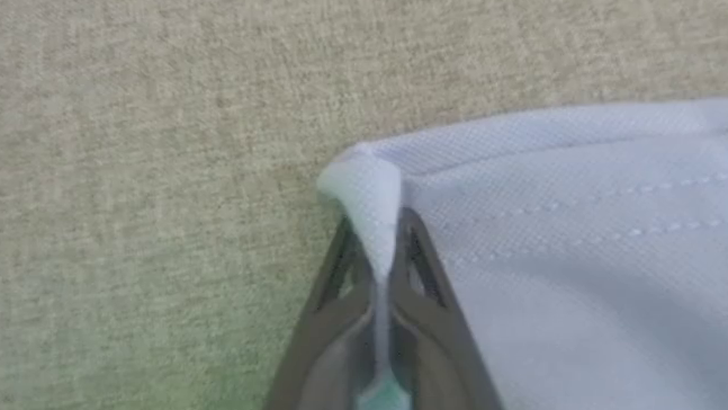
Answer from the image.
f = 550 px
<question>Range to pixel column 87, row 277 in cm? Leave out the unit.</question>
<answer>9.0</answer>
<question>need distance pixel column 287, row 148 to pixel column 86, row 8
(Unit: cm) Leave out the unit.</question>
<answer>4.4</answer>
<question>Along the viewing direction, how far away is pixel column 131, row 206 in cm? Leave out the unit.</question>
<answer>9.1</answer>
